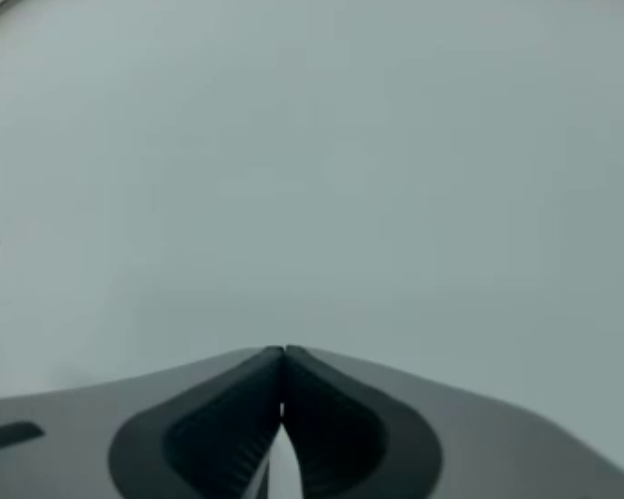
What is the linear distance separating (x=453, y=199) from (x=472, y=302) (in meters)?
0.11

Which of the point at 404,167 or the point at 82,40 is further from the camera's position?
the point at 82,40

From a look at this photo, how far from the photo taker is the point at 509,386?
0.774 feet

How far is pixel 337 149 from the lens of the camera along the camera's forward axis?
299 millimetres

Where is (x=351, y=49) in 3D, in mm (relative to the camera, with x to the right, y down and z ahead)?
(66, -294, 341)

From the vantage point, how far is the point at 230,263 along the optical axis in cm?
26.9

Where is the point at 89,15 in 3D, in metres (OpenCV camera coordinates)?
(-0.569, -0.594, 0.407)

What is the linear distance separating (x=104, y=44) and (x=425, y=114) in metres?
0.65

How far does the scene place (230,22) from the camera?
0.37 m

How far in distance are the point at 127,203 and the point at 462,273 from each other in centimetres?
38.7

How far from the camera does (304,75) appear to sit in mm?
329

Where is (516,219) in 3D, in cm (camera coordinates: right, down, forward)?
(23.3, -2.7, 27.6)

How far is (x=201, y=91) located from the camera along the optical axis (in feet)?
1.08

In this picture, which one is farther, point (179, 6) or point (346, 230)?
point (179, 6)

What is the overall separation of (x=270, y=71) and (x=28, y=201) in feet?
1.45

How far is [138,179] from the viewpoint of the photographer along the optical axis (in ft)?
0.97

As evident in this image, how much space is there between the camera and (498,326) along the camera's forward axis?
250 millimetres

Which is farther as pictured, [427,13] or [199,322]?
[427,13]

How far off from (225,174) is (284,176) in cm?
7.0

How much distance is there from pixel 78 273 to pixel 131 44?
457mm

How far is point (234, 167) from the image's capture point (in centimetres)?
29.6
